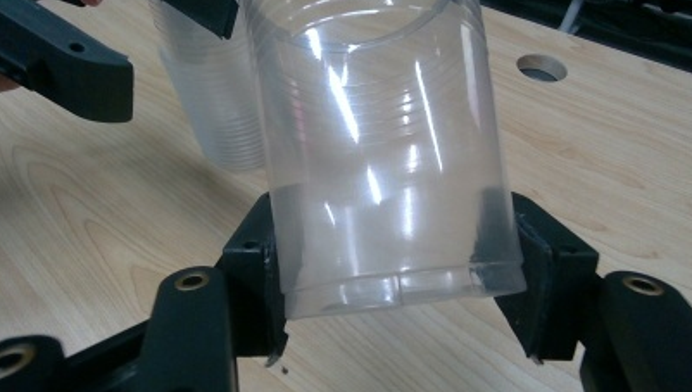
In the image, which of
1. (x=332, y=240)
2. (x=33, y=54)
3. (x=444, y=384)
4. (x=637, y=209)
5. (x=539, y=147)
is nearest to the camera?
(x=332, y=240)

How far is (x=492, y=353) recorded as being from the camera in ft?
0.686

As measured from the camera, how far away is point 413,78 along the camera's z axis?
7.0 cm

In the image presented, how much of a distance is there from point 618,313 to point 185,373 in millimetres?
66

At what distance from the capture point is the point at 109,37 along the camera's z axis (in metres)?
0.422

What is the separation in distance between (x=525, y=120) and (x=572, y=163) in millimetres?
57

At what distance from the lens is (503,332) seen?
21.6 cm

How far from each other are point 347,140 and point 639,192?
30.5cm

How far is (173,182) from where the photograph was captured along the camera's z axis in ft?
0.950

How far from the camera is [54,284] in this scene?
0.238m

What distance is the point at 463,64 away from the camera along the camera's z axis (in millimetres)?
73

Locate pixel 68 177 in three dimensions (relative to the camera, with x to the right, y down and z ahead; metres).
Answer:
(-0.216, -0.015, 0.294)

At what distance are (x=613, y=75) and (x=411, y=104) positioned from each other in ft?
1.350

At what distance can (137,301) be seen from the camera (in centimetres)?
23.0

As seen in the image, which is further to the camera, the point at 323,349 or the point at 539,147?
the point at 539,147

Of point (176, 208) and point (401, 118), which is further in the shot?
point (176, 208)

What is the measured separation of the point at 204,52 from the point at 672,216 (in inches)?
13.22

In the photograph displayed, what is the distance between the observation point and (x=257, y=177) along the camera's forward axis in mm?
292

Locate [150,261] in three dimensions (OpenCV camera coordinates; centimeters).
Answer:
(-12.8, 4.3, 24.7)

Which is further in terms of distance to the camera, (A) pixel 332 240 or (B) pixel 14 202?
(B) pixel 14 202

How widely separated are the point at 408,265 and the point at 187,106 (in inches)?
9.14

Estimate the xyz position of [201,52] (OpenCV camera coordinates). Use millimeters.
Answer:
(-84, -83, 218)

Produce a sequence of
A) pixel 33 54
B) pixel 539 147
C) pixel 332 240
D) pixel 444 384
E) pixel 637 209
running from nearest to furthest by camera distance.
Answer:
pixel 332 240, pixel 33 54, pixel 444 384, pixel 637 209, pixel 539 147
